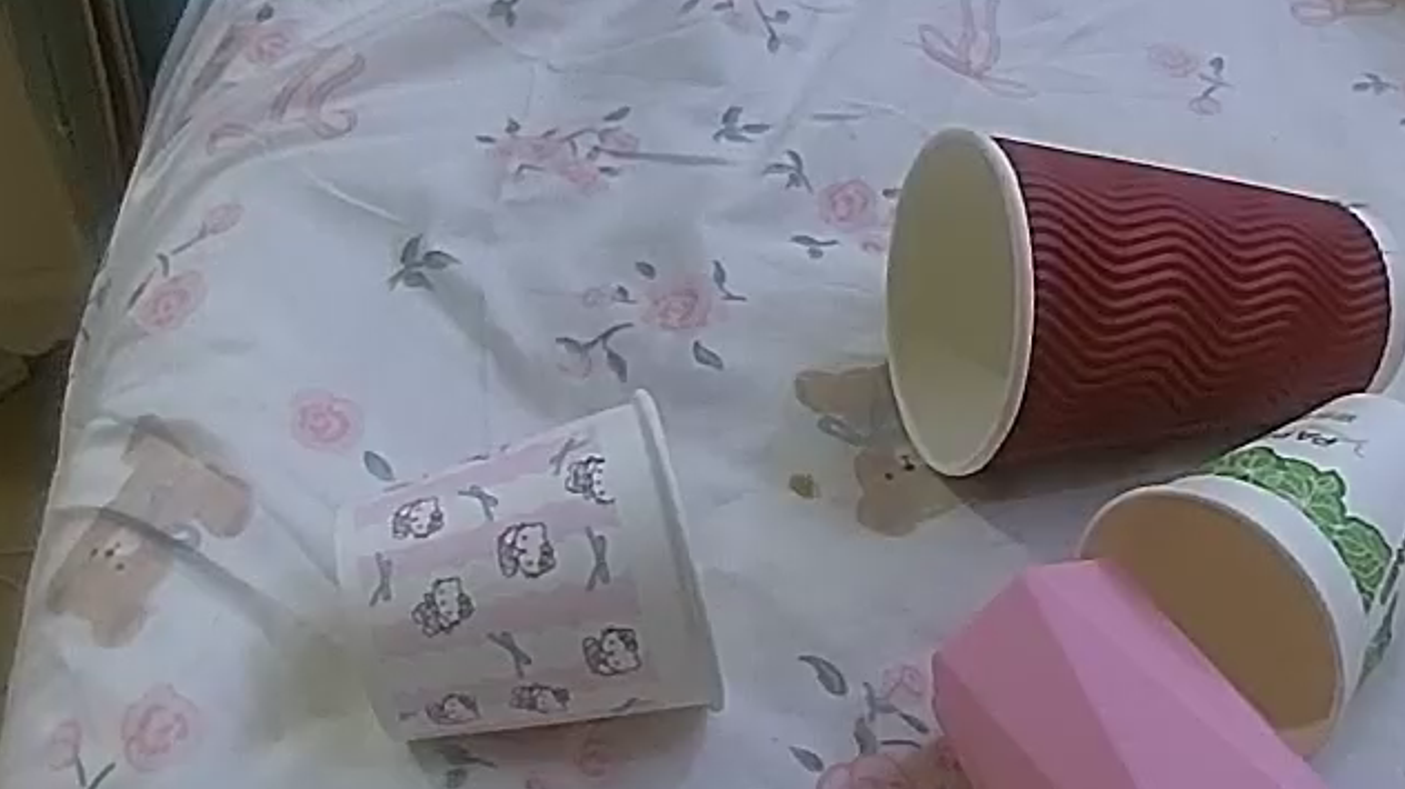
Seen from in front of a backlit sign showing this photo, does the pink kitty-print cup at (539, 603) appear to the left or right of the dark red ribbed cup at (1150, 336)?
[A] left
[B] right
[A] left
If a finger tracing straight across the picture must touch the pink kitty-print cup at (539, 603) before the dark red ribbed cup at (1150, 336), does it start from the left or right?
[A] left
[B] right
[A] left
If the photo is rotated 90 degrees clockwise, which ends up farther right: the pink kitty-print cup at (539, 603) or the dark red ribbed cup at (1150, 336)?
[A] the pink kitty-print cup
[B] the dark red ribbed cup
[B] the dark red ribbed cup
